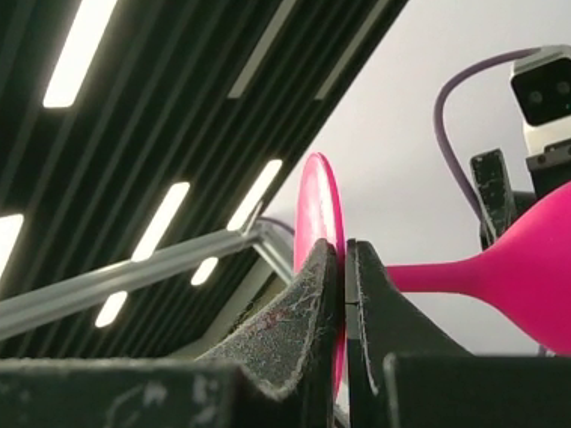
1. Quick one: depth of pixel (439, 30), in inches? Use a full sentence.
In camera coordinates, pixel (439, 30) has a depth of 30.6in.
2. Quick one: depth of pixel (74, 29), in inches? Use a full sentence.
In camera coordinates, pixel (74, 29) has a depth of 77.9in.
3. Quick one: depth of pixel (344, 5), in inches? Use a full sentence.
In camera coordinates, pixel (344, 5) has a depth of 113.1in.
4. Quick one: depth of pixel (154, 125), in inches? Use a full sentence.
In camera coordinates, pixel (154, 125) has a depth of 105.1in.
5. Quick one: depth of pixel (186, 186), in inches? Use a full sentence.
In camera coordinates, pixel (186, 186) has a depth of 126.7in.
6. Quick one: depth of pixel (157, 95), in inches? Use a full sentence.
In camera coordinates, pixel (157, 95) has a depth of 100.3in.
